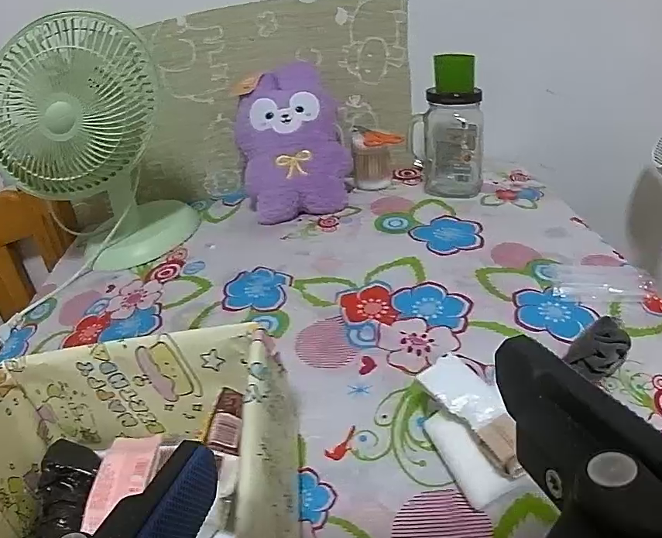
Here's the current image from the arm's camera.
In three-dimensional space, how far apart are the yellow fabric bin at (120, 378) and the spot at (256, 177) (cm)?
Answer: ~37.2 cm
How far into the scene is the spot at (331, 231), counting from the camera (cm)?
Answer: ~56.4 cm
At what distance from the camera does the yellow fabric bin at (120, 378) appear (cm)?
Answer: ~26.8 cm
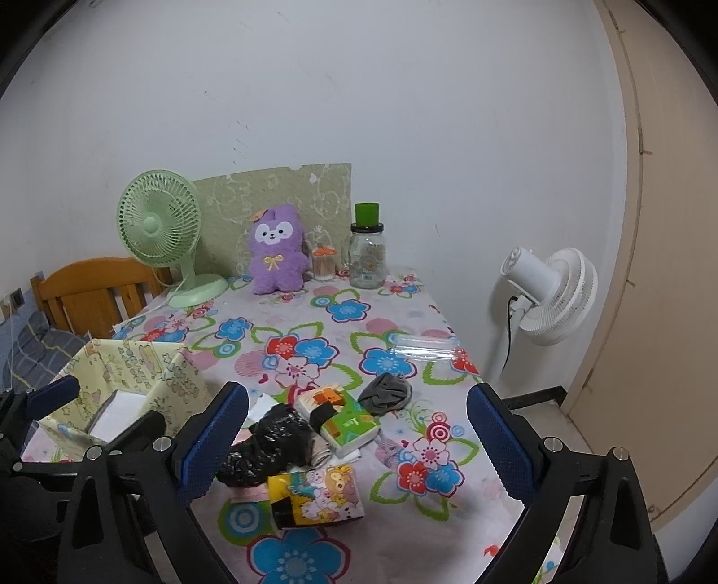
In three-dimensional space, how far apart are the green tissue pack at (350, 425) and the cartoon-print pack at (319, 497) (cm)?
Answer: ~7.6 cm
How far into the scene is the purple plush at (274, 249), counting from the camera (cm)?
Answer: ~58.7 cm
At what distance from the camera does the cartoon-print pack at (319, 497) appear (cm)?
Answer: ~18.3 cm
